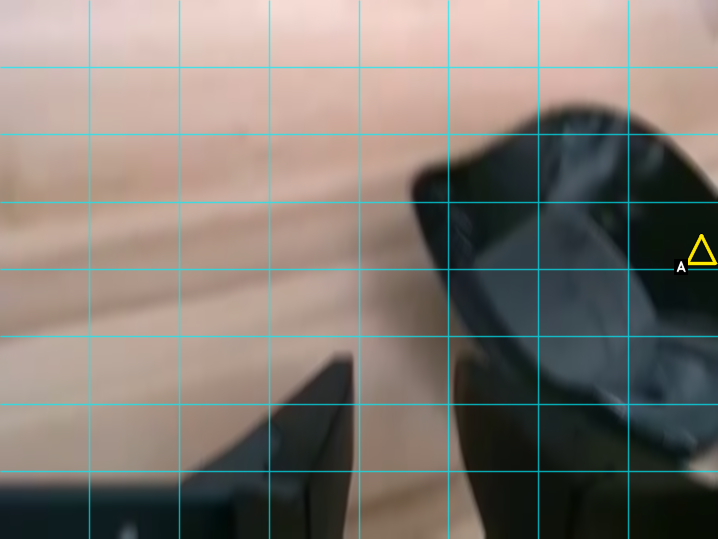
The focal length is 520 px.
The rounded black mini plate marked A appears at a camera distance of 129 mm.
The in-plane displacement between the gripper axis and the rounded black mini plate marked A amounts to 75 mm right and 22 mm up.
